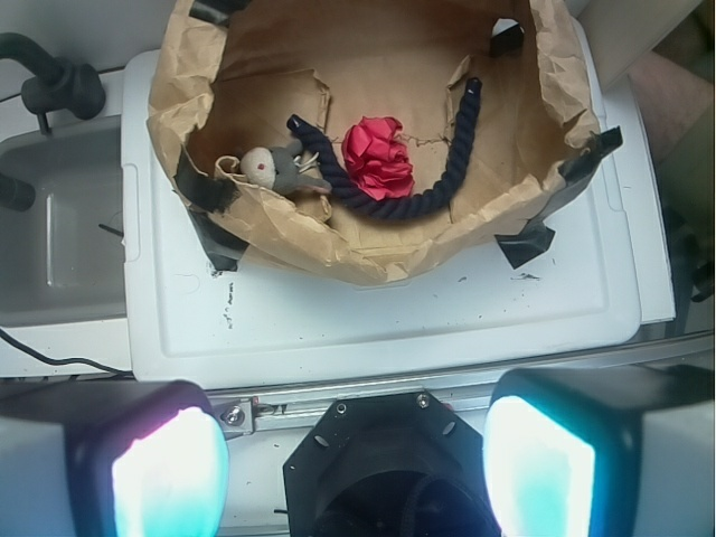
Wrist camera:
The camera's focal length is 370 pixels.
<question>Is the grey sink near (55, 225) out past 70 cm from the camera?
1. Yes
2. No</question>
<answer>2</answer>
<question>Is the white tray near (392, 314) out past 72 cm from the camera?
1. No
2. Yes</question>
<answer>1</answer>
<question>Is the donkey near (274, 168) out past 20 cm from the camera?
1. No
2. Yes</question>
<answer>2</answer>
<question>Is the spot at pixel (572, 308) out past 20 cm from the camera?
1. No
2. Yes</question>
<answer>2</answer>
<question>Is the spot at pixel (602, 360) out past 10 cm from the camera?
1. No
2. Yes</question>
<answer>2</answer>
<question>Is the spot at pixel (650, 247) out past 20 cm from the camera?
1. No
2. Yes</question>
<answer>2</answer>
